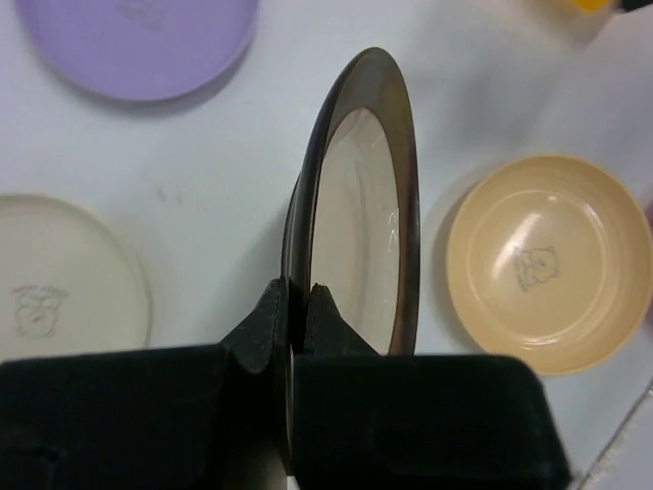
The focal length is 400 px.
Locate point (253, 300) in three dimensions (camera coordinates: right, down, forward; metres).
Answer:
(-0.068, 0.049, 0.353)

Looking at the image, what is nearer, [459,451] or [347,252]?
[459,451]

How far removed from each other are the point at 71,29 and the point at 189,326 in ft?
0.895

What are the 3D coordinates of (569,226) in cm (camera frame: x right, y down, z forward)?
(22.8, -1.8, 37.8)

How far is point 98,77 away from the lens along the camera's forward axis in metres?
0.334

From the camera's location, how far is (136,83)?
0.338 meters

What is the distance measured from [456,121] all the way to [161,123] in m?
0.268

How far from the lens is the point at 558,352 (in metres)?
0.367

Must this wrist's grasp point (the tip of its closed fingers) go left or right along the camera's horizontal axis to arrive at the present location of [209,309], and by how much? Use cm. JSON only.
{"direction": "left", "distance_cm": 9.9}

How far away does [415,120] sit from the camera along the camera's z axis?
0.370 metres

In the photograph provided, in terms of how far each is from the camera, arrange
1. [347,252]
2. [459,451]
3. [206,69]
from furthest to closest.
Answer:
[206,69] → [347,252] → [459,451]

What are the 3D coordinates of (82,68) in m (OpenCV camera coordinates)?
(-0.209, -0.149, 0.333)

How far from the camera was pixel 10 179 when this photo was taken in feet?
1.105

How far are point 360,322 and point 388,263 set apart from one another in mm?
48

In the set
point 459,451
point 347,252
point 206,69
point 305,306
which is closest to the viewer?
point 459,451

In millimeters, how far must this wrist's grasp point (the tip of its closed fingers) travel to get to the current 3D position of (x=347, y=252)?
65

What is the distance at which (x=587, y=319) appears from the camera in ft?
1.235

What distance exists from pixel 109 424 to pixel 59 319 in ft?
1.224

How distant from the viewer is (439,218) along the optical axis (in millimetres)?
369

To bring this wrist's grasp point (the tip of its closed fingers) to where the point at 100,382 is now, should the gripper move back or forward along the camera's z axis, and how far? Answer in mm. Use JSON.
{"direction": "back", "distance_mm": 116}

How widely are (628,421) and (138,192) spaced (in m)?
0.502

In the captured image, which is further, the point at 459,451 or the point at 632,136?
the point at 632,136

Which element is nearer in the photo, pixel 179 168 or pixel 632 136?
pixel 179 168

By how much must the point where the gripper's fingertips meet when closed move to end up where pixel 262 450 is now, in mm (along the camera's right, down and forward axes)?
(-3, 12, -91)

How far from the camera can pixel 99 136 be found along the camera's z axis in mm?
344

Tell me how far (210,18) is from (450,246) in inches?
11.54

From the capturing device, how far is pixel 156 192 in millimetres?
348
